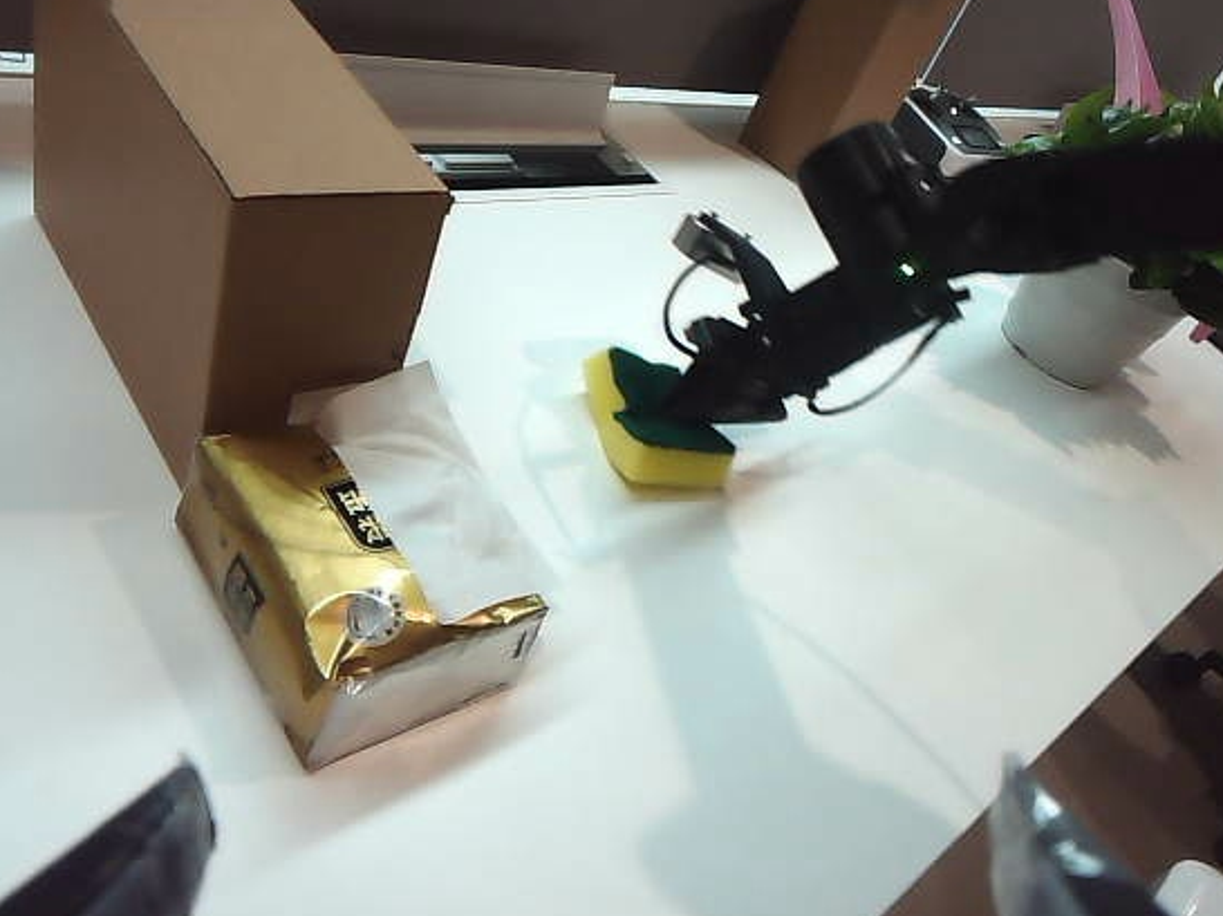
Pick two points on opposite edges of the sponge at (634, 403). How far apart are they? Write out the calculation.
Physical size ≈ 10.3 cm
Endpoints: (597, 354), (696, 487)
Apparent size = √((696 - 597)² + (487 - 354)²) = 166 px
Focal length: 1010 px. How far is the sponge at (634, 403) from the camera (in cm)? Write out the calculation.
Depth = focal length × physical size / apparent size = 1010 × 10.3 / 166 = 62.7 cm
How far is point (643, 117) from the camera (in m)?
1.057
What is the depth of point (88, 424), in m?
0.483
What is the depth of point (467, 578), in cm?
42.9
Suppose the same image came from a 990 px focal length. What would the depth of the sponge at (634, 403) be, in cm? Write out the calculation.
Depth = focal length × physical size / apparent size = 990 × 10.3 / 166 = 61.4 cm
